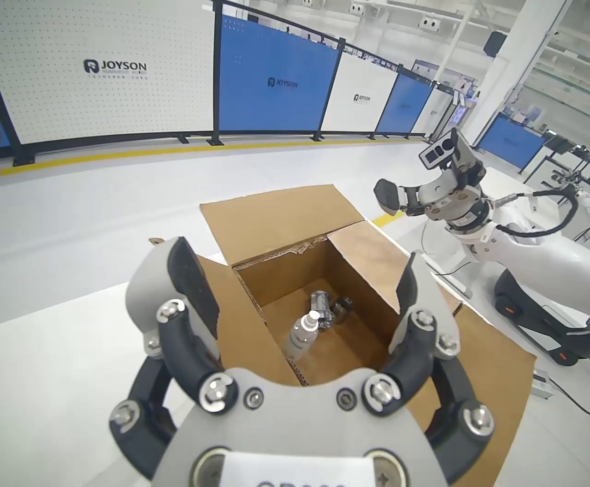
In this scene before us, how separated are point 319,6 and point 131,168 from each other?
8716 mm

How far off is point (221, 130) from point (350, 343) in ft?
8.149

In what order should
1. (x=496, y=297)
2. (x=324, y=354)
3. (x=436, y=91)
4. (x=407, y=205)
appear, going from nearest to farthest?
(x=407, y=205), (x=324, y=354), (x=496, y=297), (x=436, y=91)

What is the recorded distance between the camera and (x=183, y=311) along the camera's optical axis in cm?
7.5

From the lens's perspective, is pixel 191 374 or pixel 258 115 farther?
pixel 258 115

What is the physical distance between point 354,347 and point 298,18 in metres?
10.216

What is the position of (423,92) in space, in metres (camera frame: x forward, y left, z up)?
(3.954, -2.284, 2.828)

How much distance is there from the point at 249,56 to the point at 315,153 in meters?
1.235

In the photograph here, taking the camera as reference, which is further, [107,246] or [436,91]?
[436,91]

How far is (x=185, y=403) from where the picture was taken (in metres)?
0.304

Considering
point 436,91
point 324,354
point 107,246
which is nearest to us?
point 324,354

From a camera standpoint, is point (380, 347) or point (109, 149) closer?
point (380, 347)

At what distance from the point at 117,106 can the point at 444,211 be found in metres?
2.322

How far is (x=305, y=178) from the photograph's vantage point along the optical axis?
2.256m

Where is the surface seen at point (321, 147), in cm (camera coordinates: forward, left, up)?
(299.4, -27.8, 131.1)

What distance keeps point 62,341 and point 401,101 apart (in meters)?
4.843

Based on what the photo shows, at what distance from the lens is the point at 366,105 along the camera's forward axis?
330.8 cm

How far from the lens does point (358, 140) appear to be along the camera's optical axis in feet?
11.999

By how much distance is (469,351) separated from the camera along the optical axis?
29.2 cm

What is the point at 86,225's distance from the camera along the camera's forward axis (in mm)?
1196

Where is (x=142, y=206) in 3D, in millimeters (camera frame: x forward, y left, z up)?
(1403, 1040, 239)

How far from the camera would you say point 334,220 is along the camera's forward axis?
0.433 meters

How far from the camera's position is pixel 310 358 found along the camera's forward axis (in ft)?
1.279
